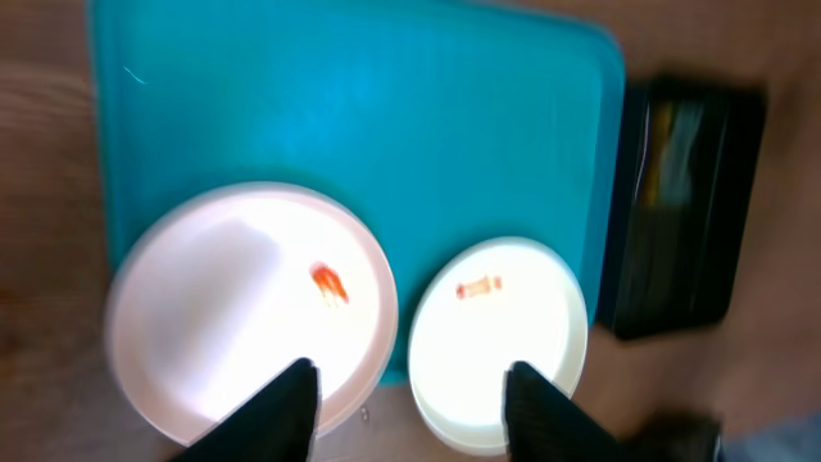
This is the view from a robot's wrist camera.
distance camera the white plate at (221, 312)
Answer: 28.7 cm
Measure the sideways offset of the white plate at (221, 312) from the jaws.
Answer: 13.2 cm to the left
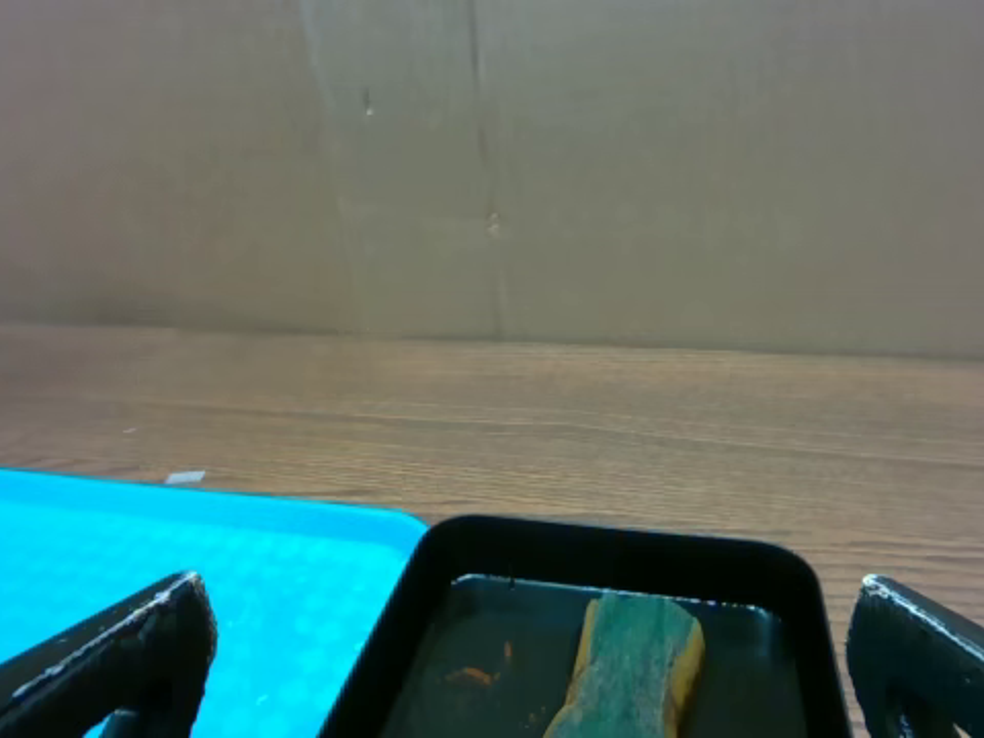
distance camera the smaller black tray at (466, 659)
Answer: 30.8 cm
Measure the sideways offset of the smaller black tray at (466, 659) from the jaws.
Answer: 2.9 cm to the left
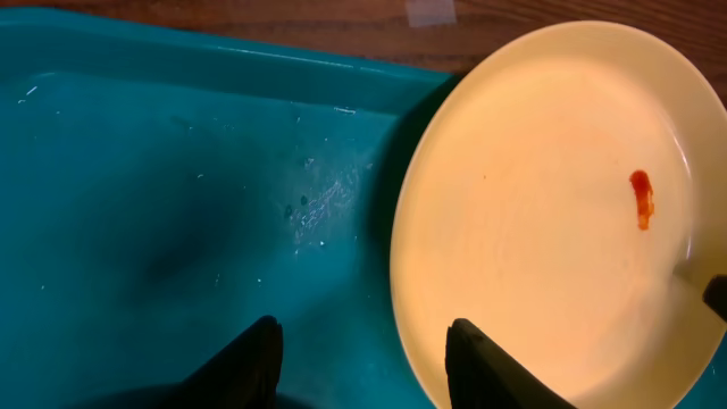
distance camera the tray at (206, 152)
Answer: 14.1 cm
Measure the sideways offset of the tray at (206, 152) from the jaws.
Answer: 6.0 cm to the left
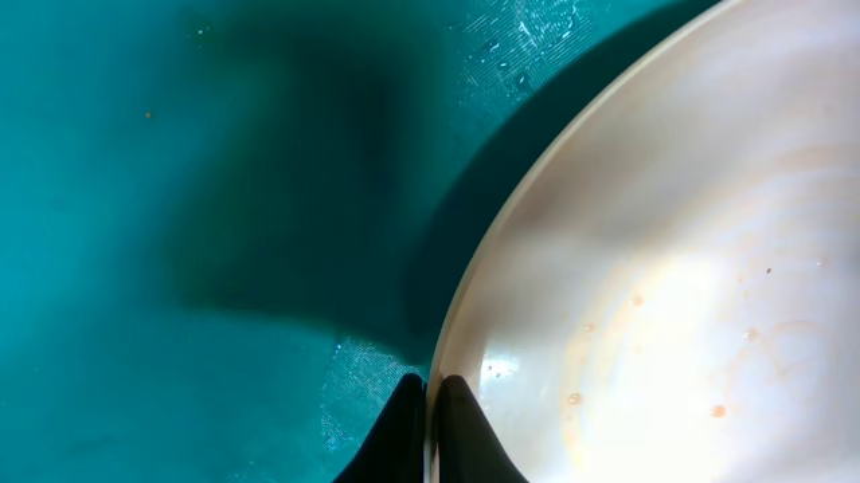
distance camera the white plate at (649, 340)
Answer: 10.2 cm
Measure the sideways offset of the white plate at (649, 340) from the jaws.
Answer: 5.2 cm to the right
